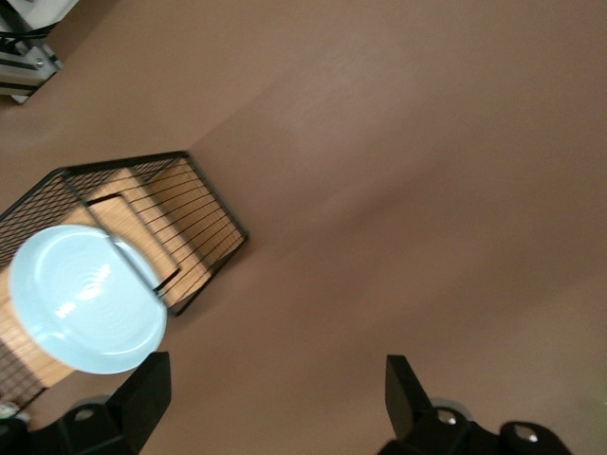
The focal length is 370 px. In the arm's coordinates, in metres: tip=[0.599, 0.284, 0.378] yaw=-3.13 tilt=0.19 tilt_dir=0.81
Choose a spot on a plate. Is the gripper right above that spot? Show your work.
Plate: pixel (82, 303)
Going straight down, the gripper lands at: (331, 202)
Error right in the picture: about -0.282 m
Error up in the picture: about -0.090 m
Picture right, in the arm's axes = (cos(yaw), sin(yaw)) = (cos(-3.13), sin(-3.13)) = (-1.000, -0.012)
Picture up, in the arm's axes = (-sin(yaw), cos(yaw)) = (0.012, -1.000)
Move = error right * picture right + error up * picture up = -0.282 * (-1.000, -0.012) + (-0.090) * (0.012, -1.000) = (0.281, 0.093) m
Goal = tip + move = (0.599, 0.284) + (0.281, 0.093) = (0.880, 0.377) m
Distance to move = sqrt(0.281^2 + 0.093^2) = 0.296 m
Lined up (within 0.02 m)? 0.296 >= 0.02, so no
